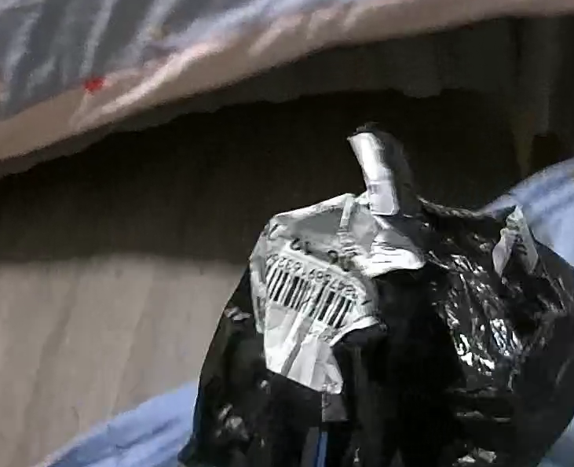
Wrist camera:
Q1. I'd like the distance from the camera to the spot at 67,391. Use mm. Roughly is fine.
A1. 534 millimeters.

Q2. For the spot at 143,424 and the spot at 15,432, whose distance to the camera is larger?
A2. The spot at 15,432.

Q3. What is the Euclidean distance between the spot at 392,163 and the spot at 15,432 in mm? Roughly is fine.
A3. 606 millimeters.

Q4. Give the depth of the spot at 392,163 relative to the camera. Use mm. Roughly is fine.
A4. 124 millimeters.

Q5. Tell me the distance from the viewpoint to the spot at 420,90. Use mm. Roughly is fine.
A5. 474 millimeters.

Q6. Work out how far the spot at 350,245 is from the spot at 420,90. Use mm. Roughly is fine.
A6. 409 millimeters.

